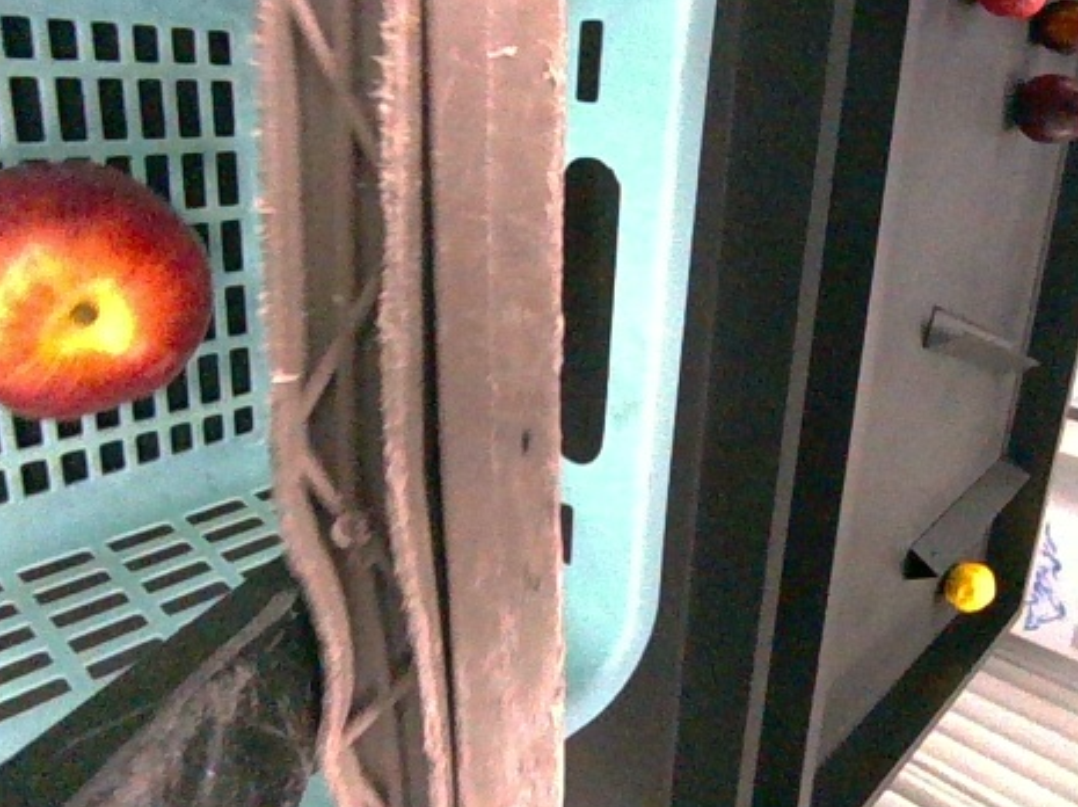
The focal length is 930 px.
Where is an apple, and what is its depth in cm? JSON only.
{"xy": [61, 286], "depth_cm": 25.6}
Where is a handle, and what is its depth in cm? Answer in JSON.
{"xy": [471, 379], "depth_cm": 8.4}
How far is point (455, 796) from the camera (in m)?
0.093
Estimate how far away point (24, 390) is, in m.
0.260
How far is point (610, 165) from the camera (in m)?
0.296
